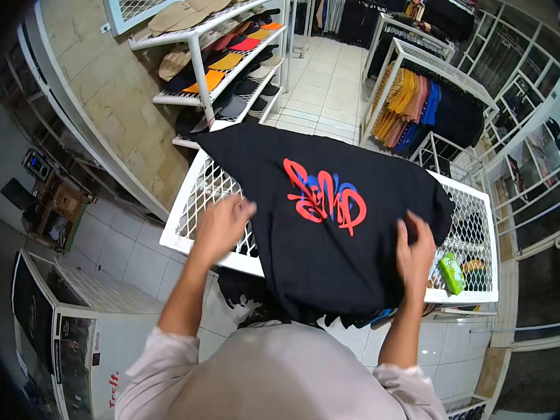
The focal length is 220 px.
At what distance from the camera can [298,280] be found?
0.415 meters

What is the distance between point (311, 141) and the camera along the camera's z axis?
1.901ft

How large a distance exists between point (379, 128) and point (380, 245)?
5.124ft

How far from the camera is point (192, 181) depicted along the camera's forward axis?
1.682 feet

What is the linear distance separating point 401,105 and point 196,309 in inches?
66.06

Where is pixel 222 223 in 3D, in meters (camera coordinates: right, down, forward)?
(-0.098, 0.022, 0.360)

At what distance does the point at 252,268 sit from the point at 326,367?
247 mm

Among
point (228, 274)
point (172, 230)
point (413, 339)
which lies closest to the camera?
point (413, 339)

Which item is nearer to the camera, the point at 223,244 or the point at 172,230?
the point at 223,244

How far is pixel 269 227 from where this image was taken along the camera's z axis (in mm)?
444

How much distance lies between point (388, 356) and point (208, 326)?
1.294 metres

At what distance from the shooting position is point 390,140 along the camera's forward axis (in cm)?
166.8

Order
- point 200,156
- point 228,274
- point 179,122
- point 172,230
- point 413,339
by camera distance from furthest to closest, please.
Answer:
point 179,122, point 228,274, point 200,156, point 172,230, point 413,339

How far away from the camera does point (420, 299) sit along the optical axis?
1.035 feet

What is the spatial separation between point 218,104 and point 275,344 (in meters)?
0.955

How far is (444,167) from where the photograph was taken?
1.288m

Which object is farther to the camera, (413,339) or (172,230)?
(172,230)

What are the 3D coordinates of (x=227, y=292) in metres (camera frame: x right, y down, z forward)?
(-0.195, 0.299, 0.726)

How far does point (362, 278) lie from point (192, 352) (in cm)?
37.8

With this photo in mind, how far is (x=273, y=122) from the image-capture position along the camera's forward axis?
1.989 meters

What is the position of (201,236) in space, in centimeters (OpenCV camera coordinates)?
(-13.4, 4.5, 35.1)

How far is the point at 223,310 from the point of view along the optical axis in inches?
53.74
